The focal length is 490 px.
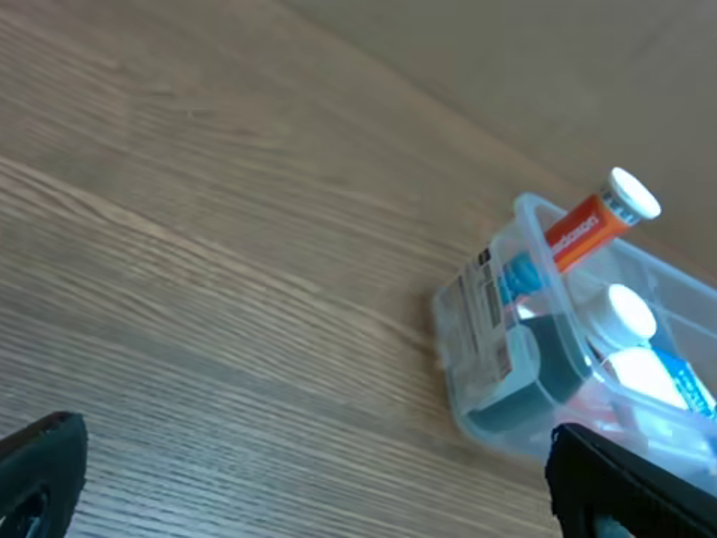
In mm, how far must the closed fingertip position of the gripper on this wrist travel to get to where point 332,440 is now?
158

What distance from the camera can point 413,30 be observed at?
1.790ft

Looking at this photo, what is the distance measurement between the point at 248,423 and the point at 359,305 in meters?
0.114

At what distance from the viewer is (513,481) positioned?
0.300 m

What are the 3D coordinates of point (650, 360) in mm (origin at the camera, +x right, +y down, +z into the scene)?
(226, 72, 396)

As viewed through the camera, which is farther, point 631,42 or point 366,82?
point 631,42

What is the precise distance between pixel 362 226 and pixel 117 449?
0.747 feet

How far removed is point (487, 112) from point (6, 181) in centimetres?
54.1

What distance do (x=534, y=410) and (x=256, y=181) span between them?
0.217m

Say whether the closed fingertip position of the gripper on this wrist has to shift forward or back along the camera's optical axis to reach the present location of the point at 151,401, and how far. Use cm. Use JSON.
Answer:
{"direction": "forward", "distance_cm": 10.8}

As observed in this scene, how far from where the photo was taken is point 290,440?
23.0cm

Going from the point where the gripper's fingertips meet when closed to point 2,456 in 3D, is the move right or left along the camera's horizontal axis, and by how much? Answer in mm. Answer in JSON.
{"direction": "left", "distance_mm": 44}

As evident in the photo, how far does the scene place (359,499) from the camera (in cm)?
23.4

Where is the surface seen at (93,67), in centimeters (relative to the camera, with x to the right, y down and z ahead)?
(-17.1, -13.0, 29.7)

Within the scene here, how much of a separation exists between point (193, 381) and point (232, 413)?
0.023 metres

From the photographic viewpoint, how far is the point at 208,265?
26.2cm

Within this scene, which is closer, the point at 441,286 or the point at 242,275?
the point at 242,275

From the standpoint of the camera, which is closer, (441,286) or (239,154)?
(239,154)

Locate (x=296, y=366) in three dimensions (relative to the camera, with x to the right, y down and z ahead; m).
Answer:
(-0.034, 0.052, 0.256)

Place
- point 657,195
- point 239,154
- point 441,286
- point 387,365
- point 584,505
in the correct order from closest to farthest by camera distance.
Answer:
point 584,505 → point 387,365 → point 239,154 → point 441,286 → point 657,195

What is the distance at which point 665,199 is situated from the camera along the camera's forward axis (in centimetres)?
72.4

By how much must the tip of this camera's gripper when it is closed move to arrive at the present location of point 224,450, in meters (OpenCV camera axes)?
(-0.050, 0.046, 0.114)

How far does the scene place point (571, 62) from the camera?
0.578m

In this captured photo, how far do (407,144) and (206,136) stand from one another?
22.1cm

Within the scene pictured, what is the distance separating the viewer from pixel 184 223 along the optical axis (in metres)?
0.268

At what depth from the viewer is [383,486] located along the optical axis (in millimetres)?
246

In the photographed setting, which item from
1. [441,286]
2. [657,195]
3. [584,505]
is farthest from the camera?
[657,195]
